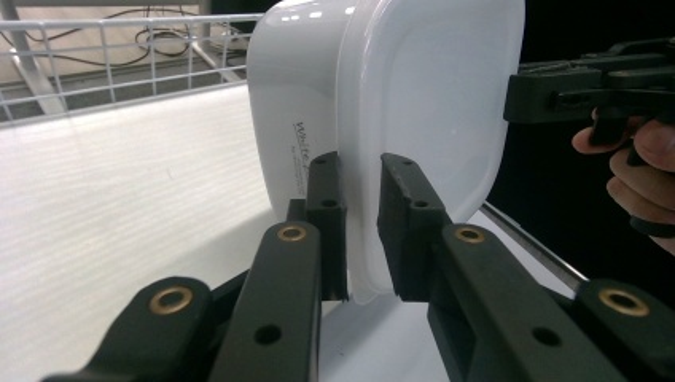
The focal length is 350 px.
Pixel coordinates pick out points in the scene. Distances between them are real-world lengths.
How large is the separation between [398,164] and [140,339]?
7.6 cm

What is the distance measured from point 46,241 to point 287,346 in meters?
0.153

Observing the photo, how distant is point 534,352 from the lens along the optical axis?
1.84 inches

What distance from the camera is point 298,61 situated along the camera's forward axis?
0.127m

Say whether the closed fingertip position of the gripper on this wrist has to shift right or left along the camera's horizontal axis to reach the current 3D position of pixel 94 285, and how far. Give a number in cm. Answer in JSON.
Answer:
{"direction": "left", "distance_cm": 10.9}

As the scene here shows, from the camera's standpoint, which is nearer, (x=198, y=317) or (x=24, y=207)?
(x=198, y=317)

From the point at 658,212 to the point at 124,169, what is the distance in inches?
11.53

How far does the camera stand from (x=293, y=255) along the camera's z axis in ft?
0.211

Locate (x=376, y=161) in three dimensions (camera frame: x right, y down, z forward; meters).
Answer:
(0.014, -0.010, 0.119)

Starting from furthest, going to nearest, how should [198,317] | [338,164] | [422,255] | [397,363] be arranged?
[397,363] > [338,164] > [422,255] > [198,317]

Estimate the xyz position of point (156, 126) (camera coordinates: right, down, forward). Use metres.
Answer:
(-0.110, -0.039, 0.211)

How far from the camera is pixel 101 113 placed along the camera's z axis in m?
0.206

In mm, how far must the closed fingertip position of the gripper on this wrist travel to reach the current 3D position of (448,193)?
92

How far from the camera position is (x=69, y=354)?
12.0 centimetres

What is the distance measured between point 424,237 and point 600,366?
0.128 ft

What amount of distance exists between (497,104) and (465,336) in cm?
15.6

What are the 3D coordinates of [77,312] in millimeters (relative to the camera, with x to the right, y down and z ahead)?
(-99, 47, 131)

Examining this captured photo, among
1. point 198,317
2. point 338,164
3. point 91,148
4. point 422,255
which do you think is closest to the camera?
point 198,317

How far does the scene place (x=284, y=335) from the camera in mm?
48

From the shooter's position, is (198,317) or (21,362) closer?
(198,317)

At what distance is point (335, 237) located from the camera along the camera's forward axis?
0.080 metres

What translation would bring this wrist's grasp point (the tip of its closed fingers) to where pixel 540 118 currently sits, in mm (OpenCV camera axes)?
(91, -42, 58)

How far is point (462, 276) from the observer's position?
6.2cm

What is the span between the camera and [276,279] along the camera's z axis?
0.058m

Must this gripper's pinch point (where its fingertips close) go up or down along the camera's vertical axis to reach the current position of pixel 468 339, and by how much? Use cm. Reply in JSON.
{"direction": "down", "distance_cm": 2.3}

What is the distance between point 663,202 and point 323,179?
0.659 feet

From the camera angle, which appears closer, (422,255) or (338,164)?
(422,255)
